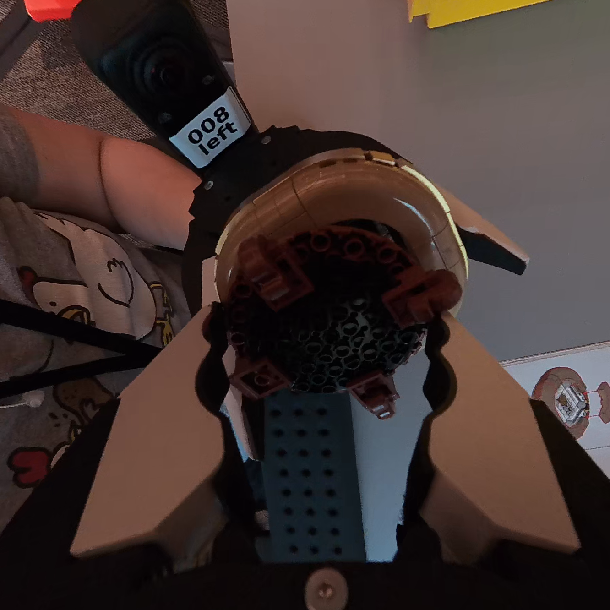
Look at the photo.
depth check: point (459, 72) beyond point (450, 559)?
Yes
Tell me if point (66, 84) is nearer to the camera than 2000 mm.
Yes
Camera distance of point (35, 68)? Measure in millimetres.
1242 mm
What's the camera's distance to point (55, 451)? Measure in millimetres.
275 mm
